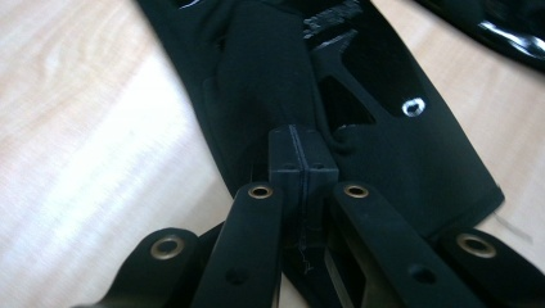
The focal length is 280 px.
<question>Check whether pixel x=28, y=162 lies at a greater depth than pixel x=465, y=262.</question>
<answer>yes</answer>
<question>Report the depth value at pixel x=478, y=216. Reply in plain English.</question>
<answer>It's about 10.6 cm away.</answer>
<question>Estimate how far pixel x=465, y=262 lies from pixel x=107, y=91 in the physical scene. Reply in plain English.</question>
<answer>About 13.5 cm, straight-line.</answer>
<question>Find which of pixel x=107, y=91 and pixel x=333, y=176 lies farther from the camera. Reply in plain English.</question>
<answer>Pixel x=107, y=91 is the farther one.</answer>
